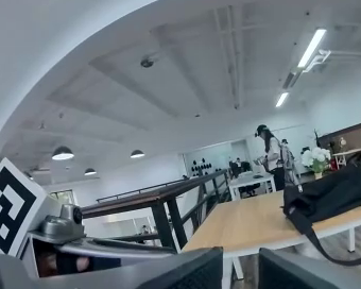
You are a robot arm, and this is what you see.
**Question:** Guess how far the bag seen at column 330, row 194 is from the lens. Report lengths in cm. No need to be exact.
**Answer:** 41 centimeters

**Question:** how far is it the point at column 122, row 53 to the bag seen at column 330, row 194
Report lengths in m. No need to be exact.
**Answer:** 3.99 meters

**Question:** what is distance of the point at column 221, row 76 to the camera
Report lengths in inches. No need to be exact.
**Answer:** 172 inches

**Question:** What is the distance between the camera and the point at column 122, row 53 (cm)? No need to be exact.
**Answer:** 331 centimeters

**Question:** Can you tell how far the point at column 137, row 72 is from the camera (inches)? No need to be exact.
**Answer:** 159 inches

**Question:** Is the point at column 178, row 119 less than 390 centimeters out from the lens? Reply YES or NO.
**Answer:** NO

